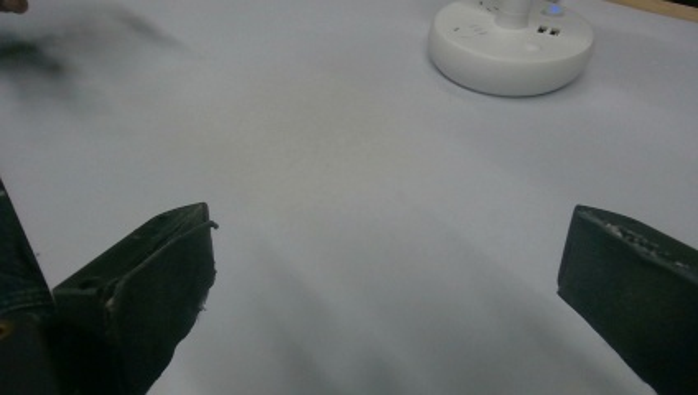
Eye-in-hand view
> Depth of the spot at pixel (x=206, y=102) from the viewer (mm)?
268
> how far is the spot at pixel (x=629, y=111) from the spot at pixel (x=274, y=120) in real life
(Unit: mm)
245
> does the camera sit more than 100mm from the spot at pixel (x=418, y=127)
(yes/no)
yes
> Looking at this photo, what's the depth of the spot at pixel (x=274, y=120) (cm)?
25.0
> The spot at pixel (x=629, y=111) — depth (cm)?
24.3
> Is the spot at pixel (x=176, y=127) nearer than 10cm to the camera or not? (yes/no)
no
